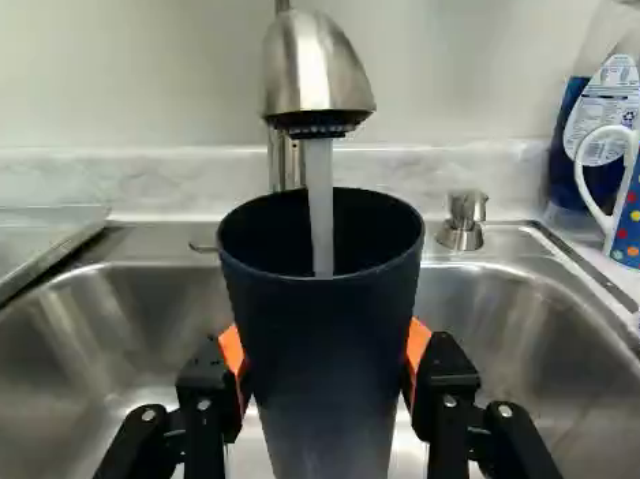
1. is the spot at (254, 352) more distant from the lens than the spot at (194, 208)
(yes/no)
No.
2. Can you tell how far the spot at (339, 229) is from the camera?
15.3 cm, roughly.
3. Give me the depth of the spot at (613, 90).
It's 33.1 cm away.
